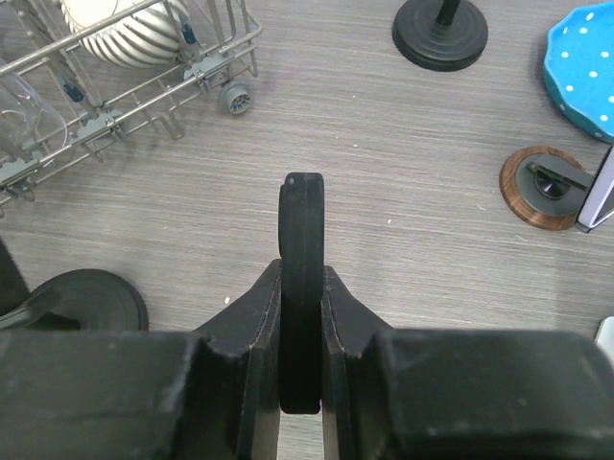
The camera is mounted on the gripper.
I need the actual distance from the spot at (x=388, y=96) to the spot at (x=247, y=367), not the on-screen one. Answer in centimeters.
41.1
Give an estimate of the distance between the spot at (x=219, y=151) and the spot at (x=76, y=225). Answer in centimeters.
15.7
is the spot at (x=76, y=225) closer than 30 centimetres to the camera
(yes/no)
no
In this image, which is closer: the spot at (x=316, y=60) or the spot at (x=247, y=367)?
spot at (x=247, y=367)
